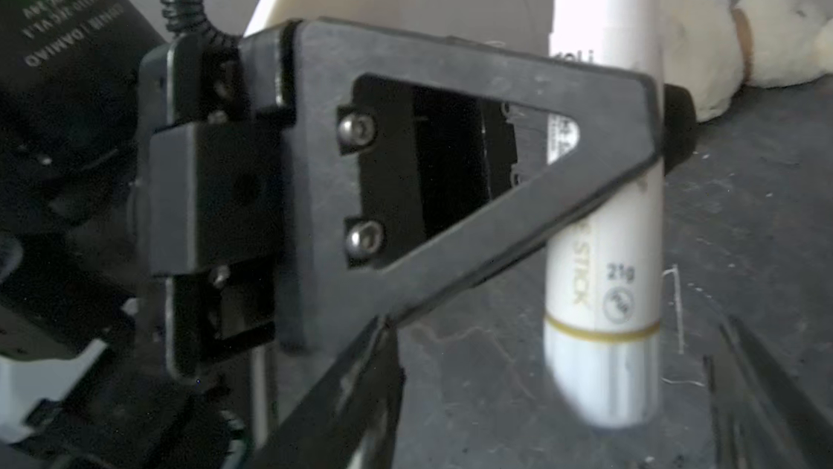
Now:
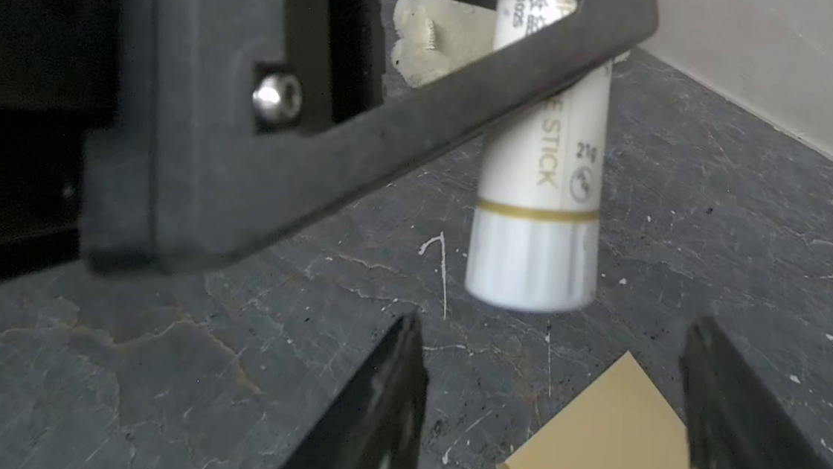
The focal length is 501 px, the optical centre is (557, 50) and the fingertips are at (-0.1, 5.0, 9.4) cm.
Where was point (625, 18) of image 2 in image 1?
[623, 149]
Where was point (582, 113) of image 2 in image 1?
[612, 234]
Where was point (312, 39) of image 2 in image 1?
[398, 183]
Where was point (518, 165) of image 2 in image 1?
[558, 284]
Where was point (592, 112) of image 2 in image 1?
[624, 232]
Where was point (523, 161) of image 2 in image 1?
[560, 280]
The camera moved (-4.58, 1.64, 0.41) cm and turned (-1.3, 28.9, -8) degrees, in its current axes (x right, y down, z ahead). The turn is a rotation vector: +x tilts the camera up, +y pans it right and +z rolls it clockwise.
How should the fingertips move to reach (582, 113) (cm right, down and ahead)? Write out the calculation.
In image 1: (612, 234)
Lens distortion: small
Corrected for the turn = (612, 234) rotated by (1.3, -28.9, 8) degrees = (321, 224)
Disparity in x = 321 - 582 = -261 px
Pixels from centre = 321 - 557 = -236 px
Depth = (focal length × move right - pixels from centre × move ahead) / disparity = (501 × (-4.58) - (-236) × 0.41) / (-261) = (-2294.58 - (-96.76)) / (-261) = -2197.82 / (-261) = 8.4 cm
Right of the camera = (x - centre x) × depth / focal length = (582 - 557) × 8.4 / 501 = 0.4 cm
Down from the camera = (y - centre y) × depth / focal length = (113 - 50) × 8.4 / 501 = 1.1 cm
From the fingertips = (right, down, depth) - fingertips = (0.4, 1.1, 8.4) - (-0.1, 5.0, 9.4) = (0.5, -3.9, -1.0) cm
Between the fingers? no
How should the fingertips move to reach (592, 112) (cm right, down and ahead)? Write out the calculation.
In image 1: (624, 232)
Lens distortion: small
Corrected for the turn = (624, 232) rotated by (1.3, -28.9, 8) degrees = (335, 222)
Disparity in x = 335 - 592 = -257 px
Pixels from centre = 335 - 557 = -222 px
Depth = (focal length × move right - pixels from centre × move ahead) / disparity = (501 × (-4.58) - (-222) × 0.41) / (-257) = (-2294.58 - (-91.02)) / (-257) = -2203.56 / (-257) = 8.6 cm
Right of the camera = (x - centre x) × depth / focal length = (592 - 557) × 8.6 / 501 = 0.6 cm
Down from the camera = (y - centre y) × depth / focal length = (112 - 50) × 8.6 / 501 = 1.1 cm
From the fingertips = (right, down, depth) - fingertips = (0.6, 1.1, 8.6) - (-0.1, 5.0, 9.4) = (0.7, -3.9, -0.8) cm
Between the fingers? no
